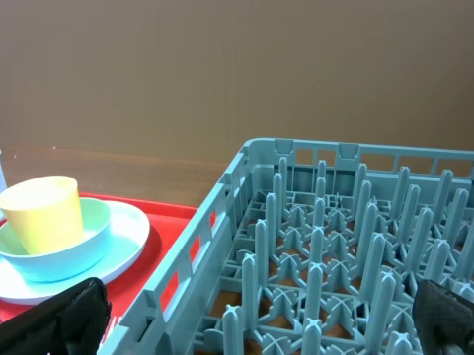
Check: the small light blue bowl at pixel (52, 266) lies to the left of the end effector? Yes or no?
Yes.
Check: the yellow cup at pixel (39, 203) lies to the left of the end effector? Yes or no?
Yes.
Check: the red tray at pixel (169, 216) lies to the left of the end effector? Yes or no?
Yes.
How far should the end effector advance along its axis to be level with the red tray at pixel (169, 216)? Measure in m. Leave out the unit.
0.330
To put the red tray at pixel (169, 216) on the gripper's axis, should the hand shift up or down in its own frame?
down
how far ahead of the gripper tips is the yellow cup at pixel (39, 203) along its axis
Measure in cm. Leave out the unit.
21.1
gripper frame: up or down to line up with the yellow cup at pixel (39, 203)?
down
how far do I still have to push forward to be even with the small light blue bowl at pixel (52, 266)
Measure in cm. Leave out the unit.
17.9
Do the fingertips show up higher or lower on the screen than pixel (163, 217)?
Lower.
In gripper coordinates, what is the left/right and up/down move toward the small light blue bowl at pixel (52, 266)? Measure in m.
left by 0.209, then down by 0.144
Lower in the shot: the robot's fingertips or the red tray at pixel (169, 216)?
The robot's fingertips.
